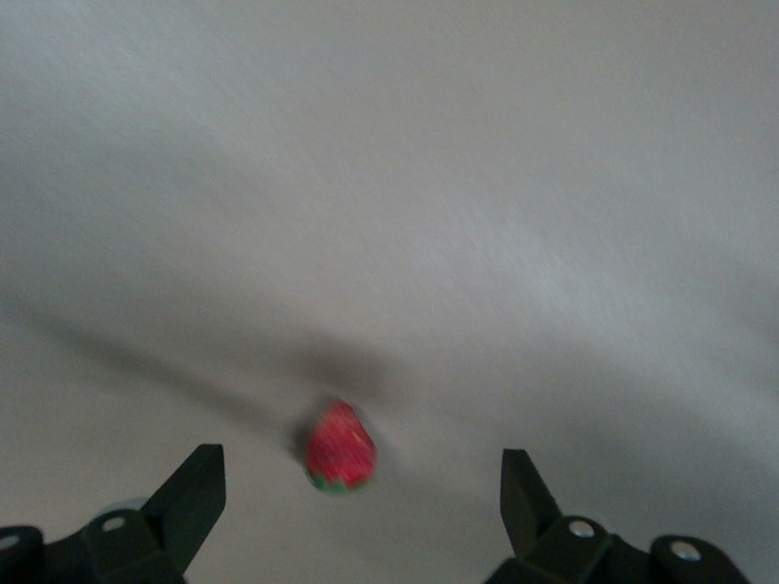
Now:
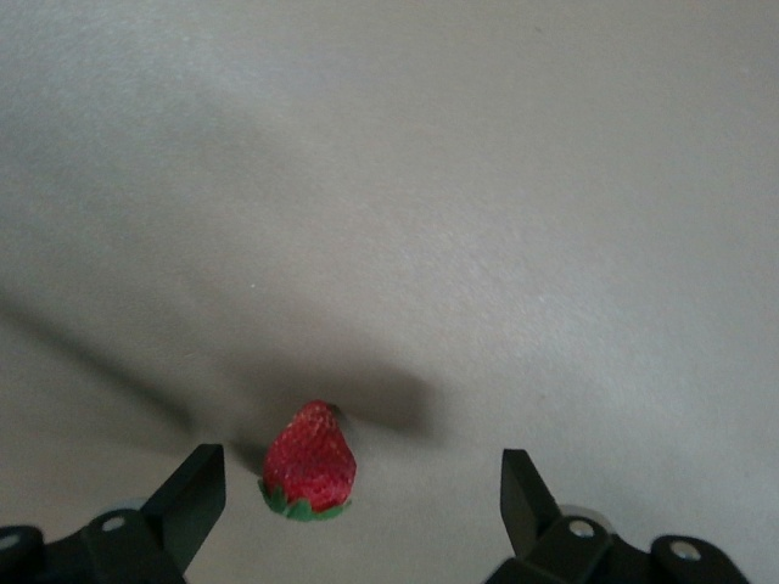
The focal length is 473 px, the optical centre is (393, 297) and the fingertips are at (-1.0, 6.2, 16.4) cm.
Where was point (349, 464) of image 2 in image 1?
[371, 451]
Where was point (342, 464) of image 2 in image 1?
[366, 451]
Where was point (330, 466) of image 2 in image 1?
[357, 454]
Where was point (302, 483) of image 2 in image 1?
[337, 469]
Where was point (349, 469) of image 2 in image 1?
[372, 454]
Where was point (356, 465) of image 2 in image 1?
[376, 450]
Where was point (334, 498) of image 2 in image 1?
[362, 478]
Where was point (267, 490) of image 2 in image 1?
[311, 475]
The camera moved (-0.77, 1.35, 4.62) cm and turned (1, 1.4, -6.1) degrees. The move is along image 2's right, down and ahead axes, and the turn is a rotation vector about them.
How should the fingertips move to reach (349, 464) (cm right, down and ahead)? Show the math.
Match in image 1: (371, 451)
Lens distortion: small
With the camera's turn undone = (371, 451) rotated by (-1, -1.4, 6.1) degrees = (342, 457)
Shift in x = 342 − 349 = -7 px, too small to triangulate
Depth by eye ≈ 15.6 cm
Right of the camera = (x − centre x) × depth / focal length = (349 − 393) × 15.6 / 473 = -1.5 cm
Down from the camera = (y − centre y) × depth / focal length = (464 − 297) × 15.6 / 473 = 5.5 cm
From the fingertips = (right, down, depth) − fingertips = (-1.5, 5.5, 15.6) − (-1.0, 6.2, 16.4) = (-0.5, -0.7, -0.8) cm
Between the fingers? yes
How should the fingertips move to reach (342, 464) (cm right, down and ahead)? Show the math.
Match in image 1: (366, 451)
Lens distortion: small
With the camera's turn undone = (366, 451) rotated by (-1, -1.4, 6.1) degrees = (337, 456)
Shift in y = 456 − 464 = -8 px, too small to triangulate
Depth by eye ≈ 15.3 cm
Right of the camera = (x − centre x) × depth / focal length = (342 − 393) × 15.3 / 473 = -1.6 cm
Down from the camera = (y − centre y) × depth / focal length = (464 − 297) × 15.3 / 473 = 5.4 cm
From the fingertips = (right, down, depth) − fingertips = (-1.6, 5.4, 15.3) − (-1.0, 6.2, 16.4) = (-0.6, -0.8, -1.1) cm
Between the fingers? yes
